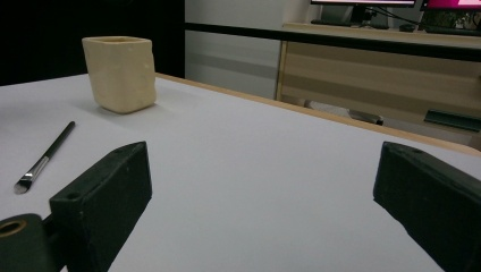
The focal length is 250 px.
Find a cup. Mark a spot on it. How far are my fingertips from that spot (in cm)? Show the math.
Where the fingertips would meet: pixel (259, 150), depth ≈ 11.2 cm
Cup: pixel (119, 57), depth ≈ 35.4 cm
Forward = object depth − fingertip depth = 35.4 − 11.2 = 24.2 cm
Right of the fingertips ≈ -18.3 cm
Down from the fingertips ≈ -12.0 cm
Total distance = √(forward² + right² + down²) = √(24.2² + (-18.3)² + (-12.0)²) = 32.6 cm
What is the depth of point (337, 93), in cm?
143.9
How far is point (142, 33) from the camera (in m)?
1.38
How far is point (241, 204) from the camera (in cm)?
22.5
